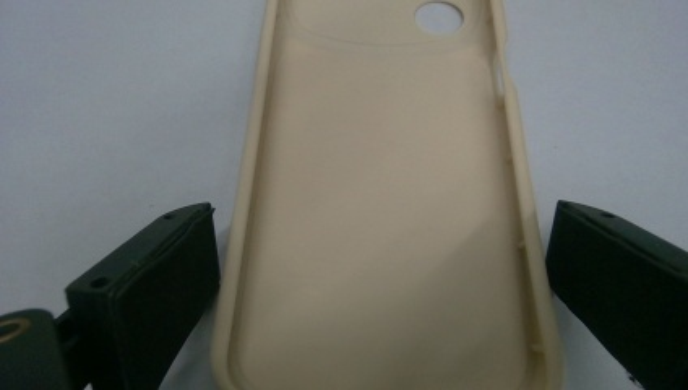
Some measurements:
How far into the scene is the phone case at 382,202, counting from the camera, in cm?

approx. 10.8 centimetres

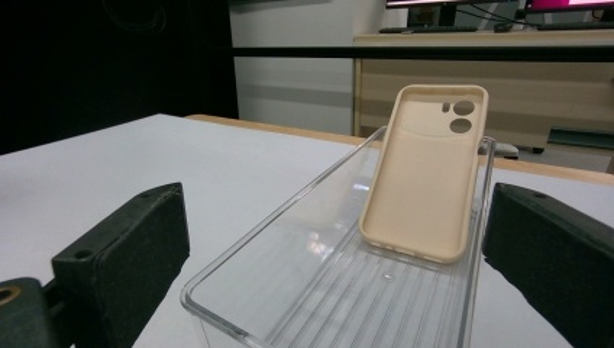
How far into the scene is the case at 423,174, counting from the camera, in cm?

approx. 26.7 centimetres

